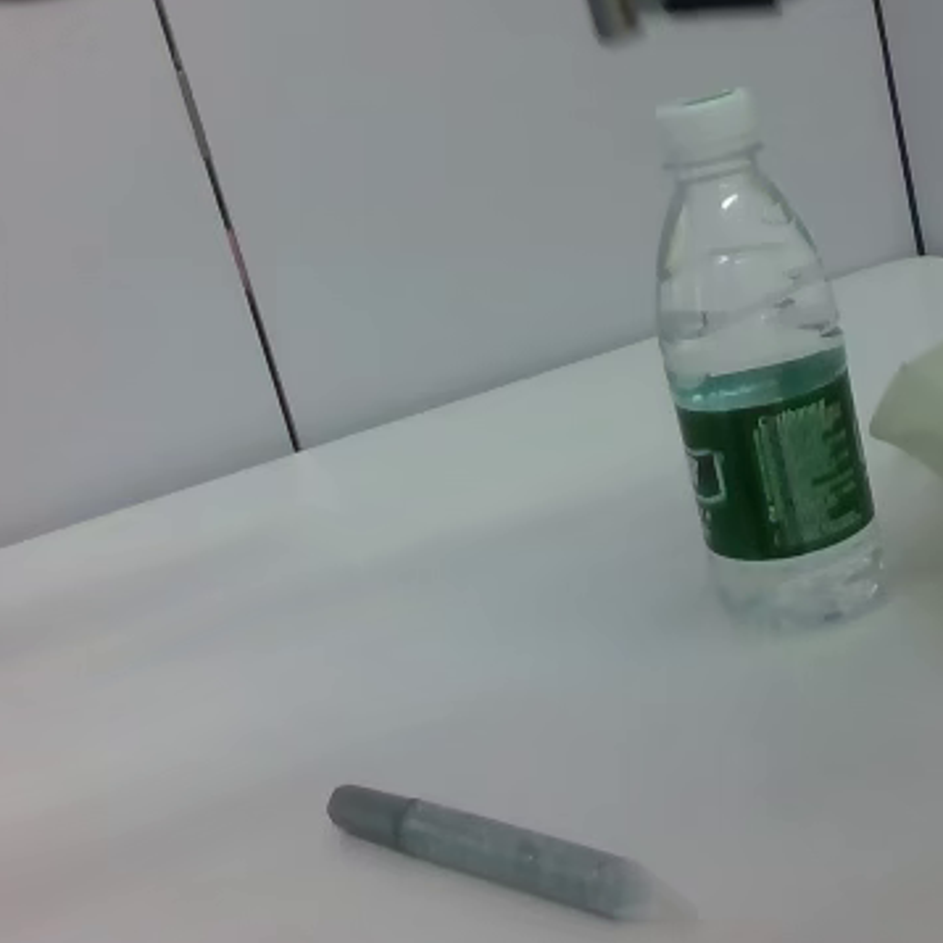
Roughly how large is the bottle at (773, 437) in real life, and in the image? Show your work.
True span ≈ 17.6 cm
Edge pixels: (698, 101), (815, 623)
Apparent span = √((815 − 698)² + (623 − 101)²) = 535 px
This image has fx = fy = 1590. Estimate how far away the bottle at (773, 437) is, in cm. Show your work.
Depth = focal length × true span ÷ apparent span = 1590 × 17.6 ÷ 535 = 52.3 cm
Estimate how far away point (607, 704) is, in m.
0.517
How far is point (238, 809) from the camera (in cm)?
50.4
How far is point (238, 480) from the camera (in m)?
0.852
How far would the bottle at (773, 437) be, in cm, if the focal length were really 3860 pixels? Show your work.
Depth = focal length × true span ÷ apparent span = 3860 × 17.6 ÷ 535 = 127.0 cm
